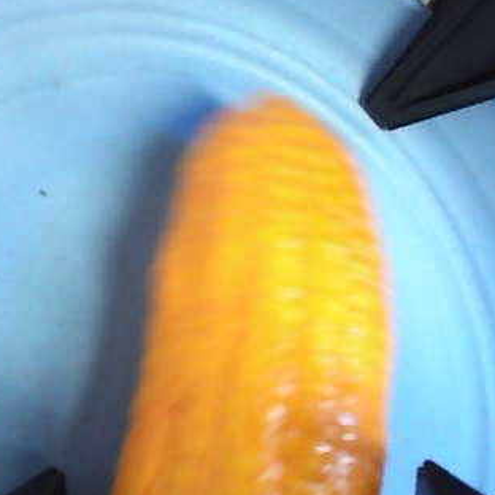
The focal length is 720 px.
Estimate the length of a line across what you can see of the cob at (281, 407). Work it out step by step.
Actual size ≈ 4.2 cm
Edges: (138, 389), (386, 421)
Apparent size = √((386 − 138)² + (421 − 389)²) = 250 px
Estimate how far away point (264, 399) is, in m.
0.112
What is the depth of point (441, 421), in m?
0.186
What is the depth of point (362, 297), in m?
0.124
